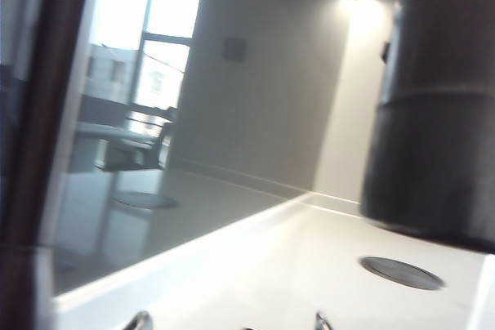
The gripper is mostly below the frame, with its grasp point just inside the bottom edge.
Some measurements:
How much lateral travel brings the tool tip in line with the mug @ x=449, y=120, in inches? Right by 2.6in
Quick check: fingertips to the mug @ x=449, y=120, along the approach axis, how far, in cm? 4.7cm
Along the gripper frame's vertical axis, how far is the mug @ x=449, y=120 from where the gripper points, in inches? Up by 1.5in
